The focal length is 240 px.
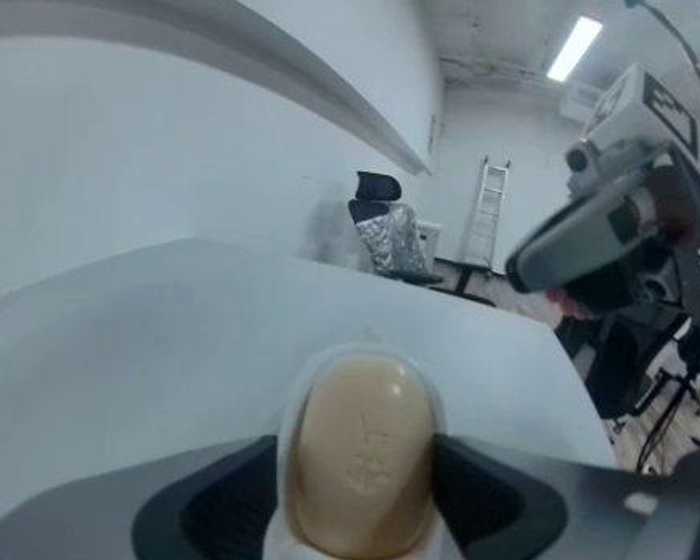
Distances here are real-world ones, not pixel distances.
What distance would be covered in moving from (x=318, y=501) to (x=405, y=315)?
0.956 ft

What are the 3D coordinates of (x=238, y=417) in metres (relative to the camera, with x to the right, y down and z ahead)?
(-0.081, 0.097, 0.146)

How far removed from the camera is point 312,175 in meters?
1.242

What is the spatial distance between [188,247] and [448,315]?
64.2cm

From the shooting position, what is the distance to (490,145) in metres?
3.284

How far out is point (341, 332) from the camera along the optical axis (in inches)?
10.82

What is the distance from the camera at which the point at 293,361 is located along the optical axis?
0.216 metres

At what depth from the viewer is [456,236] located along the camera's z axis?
3750 mm

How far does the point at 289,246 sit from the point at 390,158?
1.595m

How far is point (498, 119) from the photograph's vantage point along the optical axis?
3143mm

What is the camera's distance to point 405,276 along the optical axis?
944mm

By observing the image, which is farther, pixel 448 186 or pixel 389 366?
pixel 448 186

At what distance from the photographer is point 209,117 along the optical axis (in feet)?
2.147

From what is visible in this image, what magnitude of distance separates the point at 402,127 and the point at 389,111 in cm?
36.9

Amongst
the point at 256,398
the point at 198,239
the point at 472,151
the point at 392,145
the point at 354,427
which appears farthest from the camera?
the point at 472,151

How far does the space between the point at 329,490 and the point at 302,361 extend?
15.6 centimetres

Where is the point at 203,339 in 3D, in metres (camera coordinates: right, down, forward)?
(-0.157, 0.059, 0.229)

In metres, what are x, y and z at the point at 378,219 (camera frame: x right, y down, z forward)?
(0.150, -0.331, 1.311)

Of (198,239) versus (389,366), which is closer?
(389,366)

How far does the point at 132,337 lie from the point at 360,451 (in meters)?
0.283

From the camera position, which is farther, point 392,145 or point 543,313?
point 543,313

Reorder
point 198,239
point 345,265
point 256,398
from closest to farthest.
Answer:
point 256,398 → point 198,239 → point 345,265

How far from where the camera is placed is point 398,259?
4.346 ft
